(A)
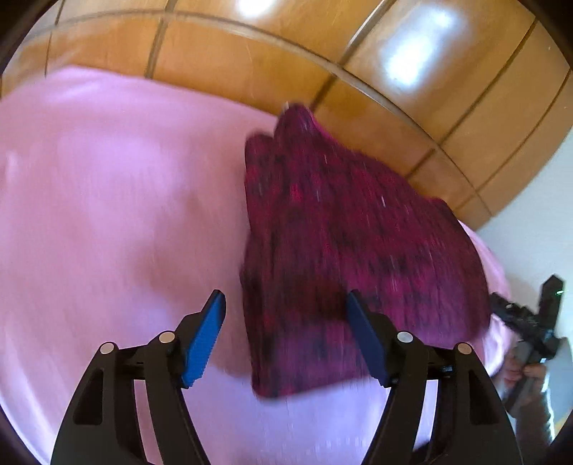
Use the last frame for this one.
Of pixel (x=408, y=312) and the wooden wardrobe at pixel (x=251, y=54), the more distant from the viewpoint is the wooden wardrobe at pixel (x=251, y=54).
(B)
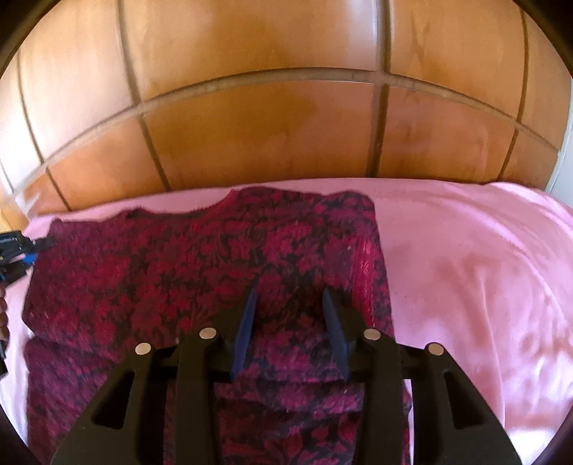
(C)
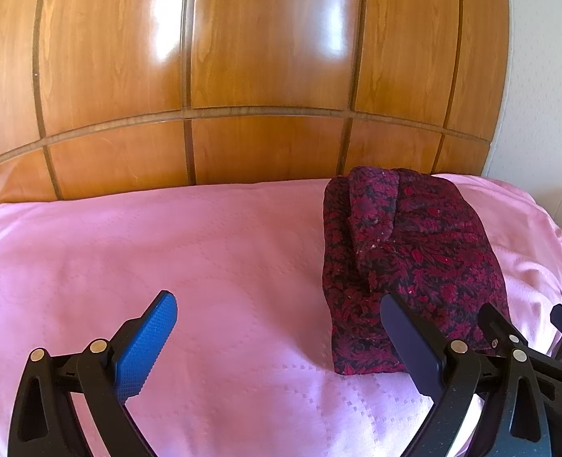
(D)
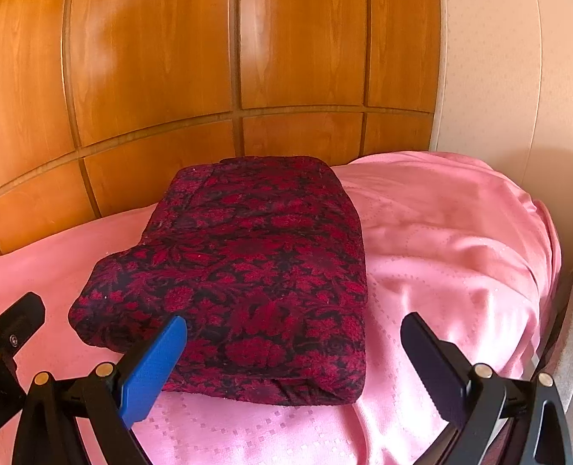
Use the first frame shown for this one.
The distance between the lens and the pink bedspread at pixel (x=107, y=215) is twelve centimetres.
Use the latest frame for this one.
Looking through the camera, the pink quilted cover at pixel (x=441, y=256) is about thirty-three centimetres away.
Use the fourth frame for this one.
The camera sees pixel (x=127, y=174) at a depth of fifty-three centimetres.
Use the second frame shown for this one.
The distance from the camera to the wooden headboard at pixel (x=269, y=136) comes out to thirty centimetres.
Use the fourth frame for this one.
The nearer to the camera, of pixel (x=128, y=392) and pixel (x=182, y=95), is pixel (x=128, y=392).
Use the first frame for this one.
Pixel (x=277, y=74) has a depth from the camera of thirty-six centimetres.
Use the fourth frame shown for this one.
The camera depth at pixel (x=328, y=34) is fifty-two centimetres.
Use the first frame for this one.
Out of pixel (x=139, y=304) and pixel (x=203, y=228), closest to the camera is pixel (x=139, y=304).
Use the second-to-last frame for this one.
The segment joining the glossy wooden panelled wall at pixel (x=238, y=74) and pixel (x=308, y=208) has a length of thirty-one centimetres.
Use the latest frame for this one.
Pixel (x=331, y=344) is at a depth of fourteen centimetres.
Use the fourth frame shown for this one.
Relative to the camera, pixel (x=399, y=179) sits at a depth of fifty-five centimetres.
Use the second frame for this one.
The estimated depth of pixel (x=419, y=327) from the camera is fifteen centimetres.
